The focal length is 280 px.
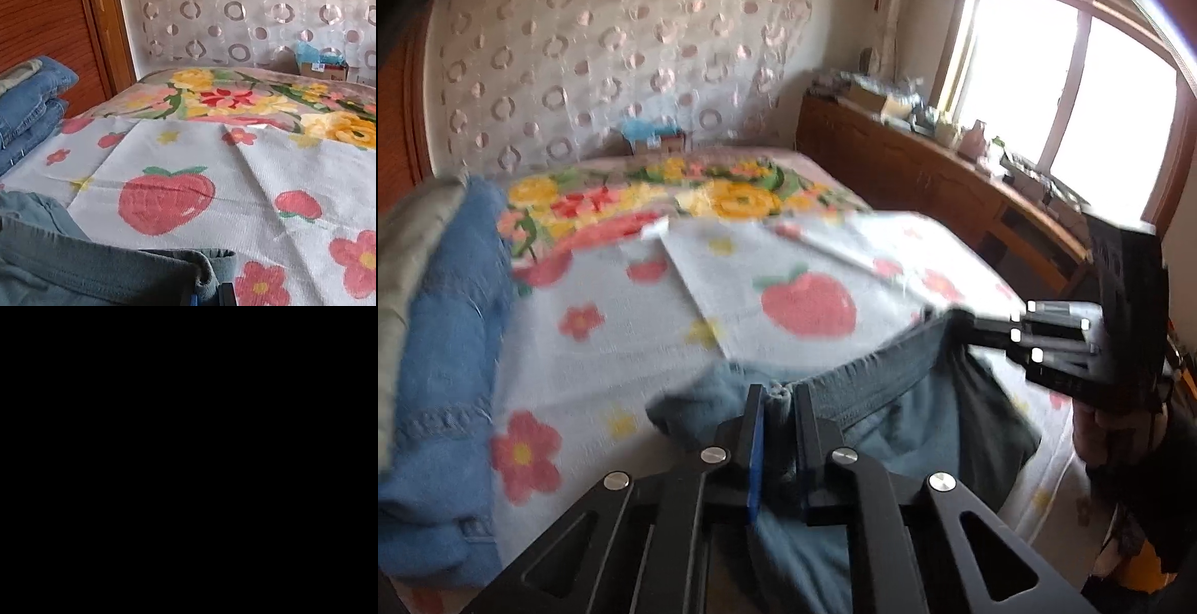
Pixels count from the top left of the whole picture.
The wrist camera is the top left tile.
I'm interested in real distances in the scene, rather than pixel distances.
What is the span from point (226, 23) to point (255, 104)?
103.5 cm

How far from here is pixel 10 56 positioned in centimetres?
78.5

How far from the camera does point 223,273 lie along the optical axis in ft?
0.427

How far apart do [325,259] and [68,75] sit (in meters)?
0.416

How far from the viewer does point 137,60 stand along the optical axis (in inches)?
86.08

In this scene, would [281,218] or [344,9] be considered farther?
[344,9]

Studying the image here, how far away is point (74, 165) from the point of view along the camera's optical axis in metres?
0.299

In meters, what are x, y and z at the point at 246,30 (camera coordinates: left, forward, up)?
(-0.357, 1.766, 0.821)

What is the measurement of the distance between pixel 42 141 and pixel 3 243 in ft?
0.792

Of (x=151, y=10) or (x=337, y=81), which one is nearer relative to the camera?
(x=337, y=81)

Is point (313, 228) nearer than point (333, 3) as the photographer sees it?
Yes

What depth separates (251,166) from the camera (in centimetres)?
24.2

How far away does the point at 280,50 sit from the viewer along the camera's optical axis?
5.768 ft

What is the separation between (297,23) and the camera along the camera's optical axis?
162.2 cm

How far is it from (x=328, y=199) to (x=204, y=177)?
101mm

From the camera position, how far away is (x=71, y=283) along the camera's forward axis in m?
0.148

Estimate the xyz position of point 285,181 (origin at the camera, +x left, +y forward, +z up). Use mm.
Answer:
(-77, 221, -20)
